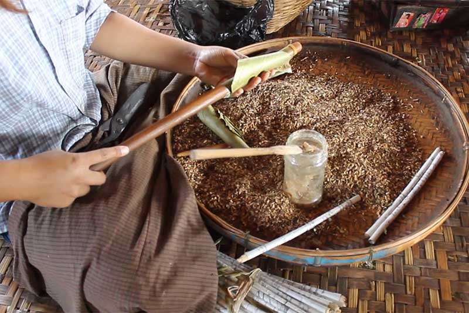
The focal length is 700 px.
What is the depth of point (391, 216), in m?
1.047
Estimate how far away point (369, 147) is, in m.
1.136
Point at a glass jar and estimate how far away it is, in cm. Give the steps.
Location: (305, 168)
Edge pixels: (302, 205), (309, 130)
Size in pixels = sqrt((309 - 302)^2 + (205 - 130)^2) = 75 px
Real size: about 11.0 cm
Distance from the camera = focal length * real size / size in pixels = 700 * 11.0 / 75 = 102.7 cm
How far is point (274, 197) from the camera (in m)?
1.069
